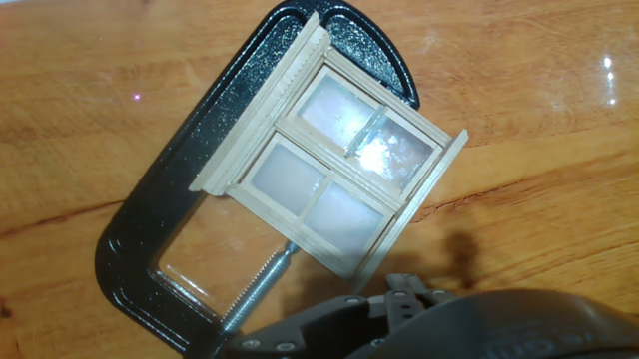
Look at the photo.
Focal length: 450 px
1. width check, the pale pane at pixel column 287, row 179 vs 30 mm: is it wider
Yes
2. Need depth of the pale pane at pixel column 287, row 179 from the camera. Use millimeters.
351 mm
